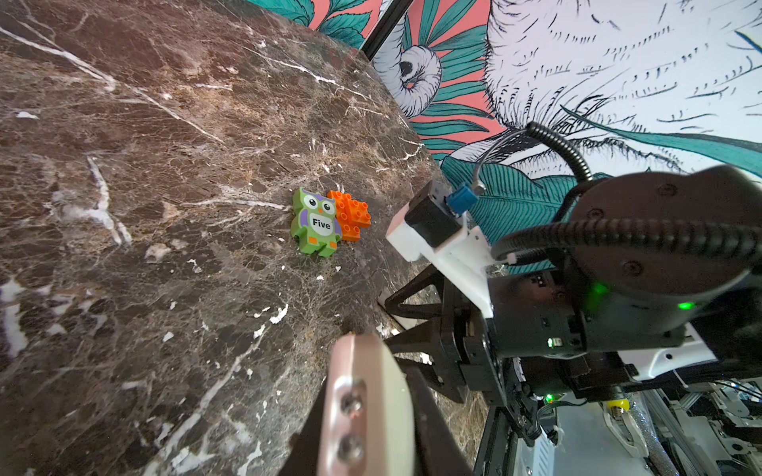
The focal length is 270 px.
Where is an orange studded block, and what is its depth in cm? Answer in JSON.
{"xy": [353, 215], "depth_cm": 33.7}
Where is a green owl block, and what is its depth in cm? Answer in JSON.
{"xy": [316, 227], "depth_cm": 28.8}
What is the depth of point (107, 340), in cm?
16.1
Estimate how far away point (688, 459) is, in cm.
86.8
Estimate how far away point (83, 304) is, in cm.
16.1
